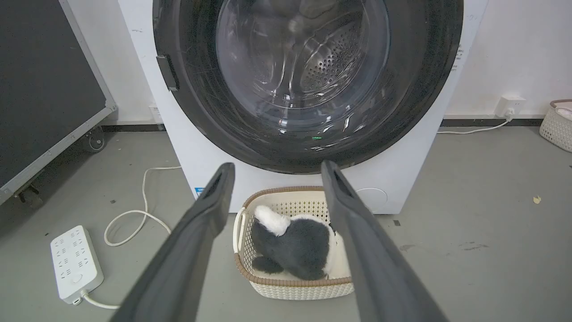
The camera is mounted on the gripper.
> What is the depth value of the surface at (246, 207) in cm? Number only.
54.0
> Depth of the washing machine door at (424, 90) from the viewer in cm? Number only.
36.5
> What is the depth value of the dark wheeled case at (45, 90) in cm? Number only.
75.5
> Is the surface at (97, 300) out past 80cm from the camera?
No
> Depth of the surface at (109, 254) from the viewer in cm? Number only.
62.1
